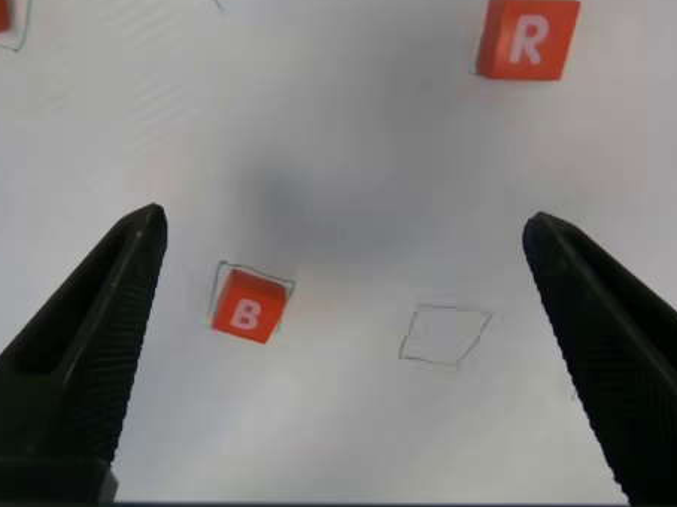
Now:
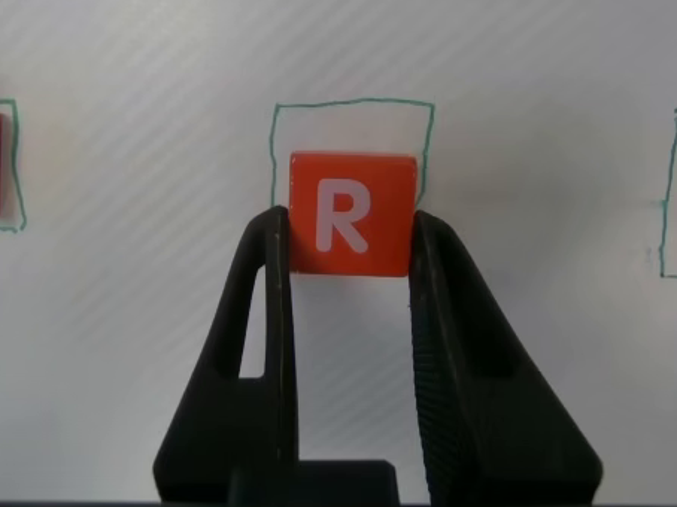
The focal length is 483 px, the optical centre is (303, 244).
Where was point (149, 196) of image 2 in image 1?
[346, 330]
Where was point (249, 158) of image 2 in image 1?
[400, 322]
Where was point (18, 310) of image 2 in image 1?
[258, 366]
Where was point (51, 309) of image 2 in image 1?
[276, 368]
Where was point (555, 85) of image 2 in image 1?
[545, 316]
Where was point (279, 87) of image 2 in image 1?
[425, 297]
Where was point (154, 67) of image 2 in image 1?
[370, 280]
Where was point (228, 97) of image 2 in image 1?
[400, 298]
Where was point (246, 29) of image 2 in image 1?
[420, 273]
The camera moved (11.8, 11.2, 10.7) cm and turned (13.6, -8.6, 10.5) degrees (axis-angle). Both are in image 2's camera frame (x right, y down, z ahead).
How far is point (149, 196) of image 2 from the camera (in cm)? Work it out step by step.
Same point in image 1: (346, 330)
Lens distortion: small
With the camera's turn undone = (346, 330) rotated by (-13.6, 8.6, -10.5) degrees = (455, 442)
Shift in x = 455 - 149 = 306 px
Pixels from centre = 455 - 303 = 152 px
Depth = (focal length * move right - pixels from centre * move ahead) / shift = (483 * 11.8 - 152 * 10.7) / 306 = (5699.4 - 1626.4) / 306 = 4073 / 306 = 13.3 cm
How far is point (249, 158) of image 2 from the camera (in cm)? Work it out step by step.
Same point in image 1: (400, 322)
Lens distortion: small
With the camera's turn undone = (400, 322) rotated by (-13.6, 8.6, -10.5) degrees = (513, 424)
Shift in y = 424 - 158 = 266 px
Pixels from centre = 424 - 244 = 180 px
Depth = (focal length * move down - pixels from centre * move ahead) / shift = (483 * 11.2 - 180 * 10.7) / 266 = (5409.6 - 1926) / 266 = 3483.6 / 266 = 13.1 cm
